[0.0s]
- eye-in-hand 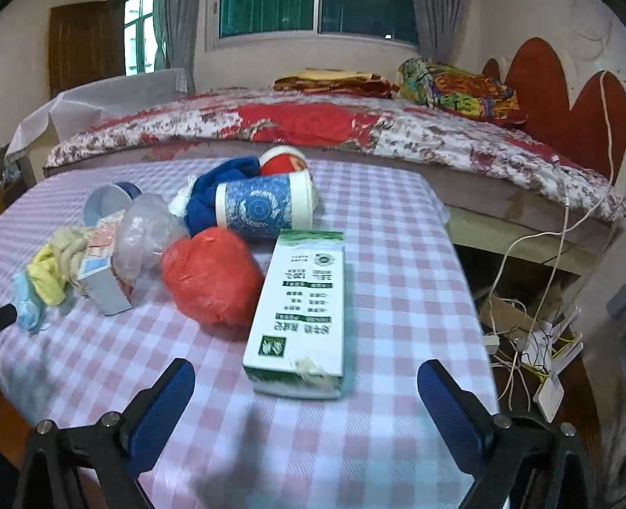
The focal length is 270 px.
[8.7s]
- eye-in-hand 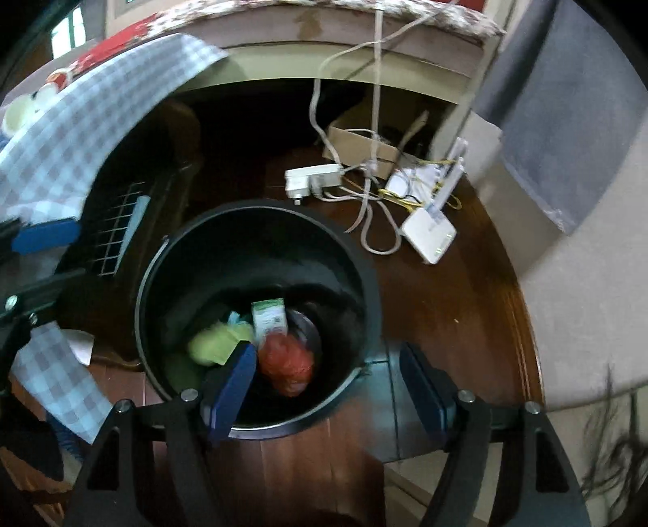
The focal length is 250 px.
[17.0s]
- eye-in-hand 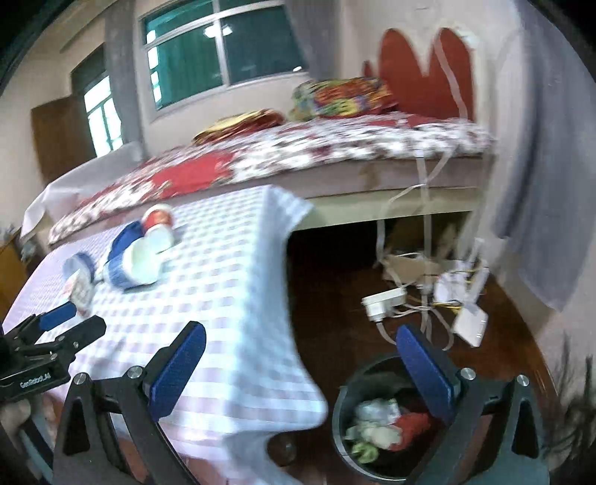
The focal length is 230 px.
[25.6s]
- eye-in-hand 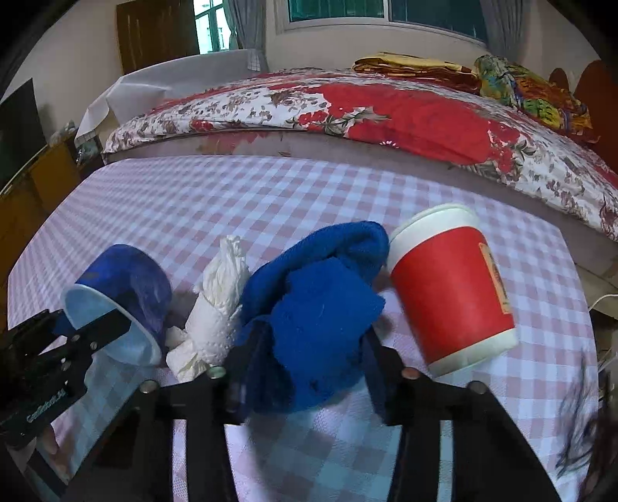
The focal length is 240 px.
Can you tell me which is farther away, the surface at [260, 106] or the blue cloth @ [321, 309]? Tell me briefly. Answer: The surface at [260, 106].
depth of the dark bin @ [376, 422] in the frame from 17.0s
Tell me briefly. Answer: 38.4 centimetres or so.
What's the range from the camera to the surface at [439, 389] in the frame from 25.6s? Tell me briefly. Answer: Maybe 6.5 centimetres.
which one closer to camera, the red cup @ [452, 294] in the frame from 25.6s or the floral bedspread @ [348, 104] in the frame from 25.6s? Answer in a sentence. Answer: The red cup is closer to the camera.
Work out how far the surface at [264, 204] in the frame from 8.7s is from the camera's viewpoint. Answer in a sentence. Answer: The camera is 26.3 centimetres from the surface at [264, 204] in the frame from 8.7s.
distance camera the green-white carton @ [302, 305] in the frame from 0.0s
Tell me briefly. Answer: Around 16.5 centimetres.
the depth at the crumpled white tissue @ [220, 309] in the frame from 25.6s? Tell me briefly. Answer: Close to 11.7 centimetres.
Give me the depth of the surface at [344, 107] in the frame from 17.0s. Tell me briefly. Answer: Close to 106.7 centimetres.
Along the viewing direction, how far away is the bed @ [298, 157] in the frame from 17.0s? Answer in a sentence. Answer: It's about 53.0 centimetres away.
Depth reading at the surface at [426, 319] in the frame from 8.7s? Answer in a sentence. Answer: The camera is 48.1 centimetres from the surface at [426, 319] in the frame from 8.7s.
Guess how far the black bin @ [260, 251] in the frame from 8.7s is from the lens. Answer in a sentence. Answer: The camera is 33.1 centimetres from the black bin @ [260, 251] in the frame from 8.7s.
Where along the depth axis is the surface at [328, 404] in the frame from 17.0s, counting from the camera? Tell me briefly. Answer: 50.0 centimetres.
